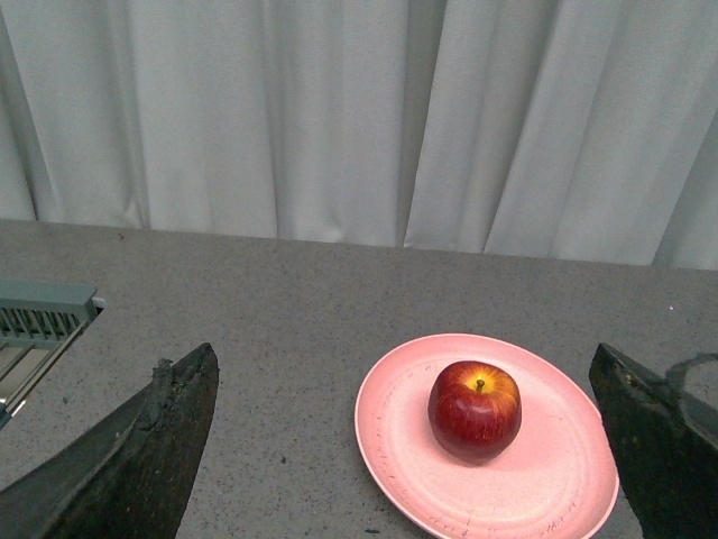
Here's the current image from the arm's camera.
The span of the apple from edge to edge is 7.2 centimeters.
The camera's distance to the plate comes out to 38.2 centimeters.
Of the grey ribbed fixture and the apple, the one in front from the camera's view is the apple.
